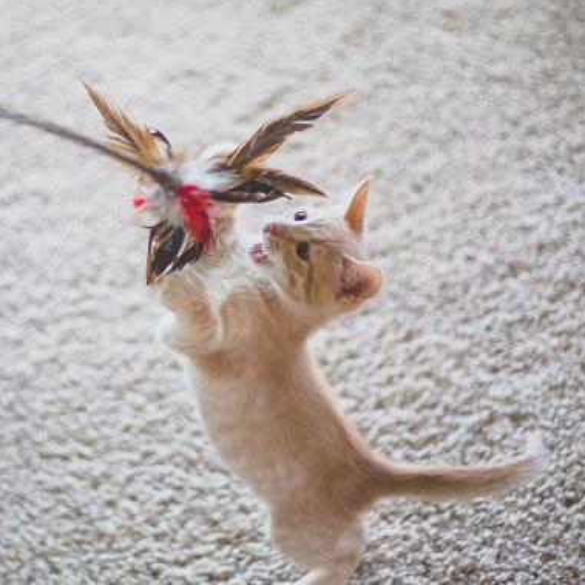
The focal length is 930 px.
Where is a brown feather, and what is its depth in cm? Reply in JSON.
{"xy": [278, 133], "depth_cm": 56.2}
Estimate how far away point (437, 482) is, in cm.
66.0
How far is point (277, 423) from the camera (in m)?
0.65
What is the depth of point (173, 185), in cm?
53.9
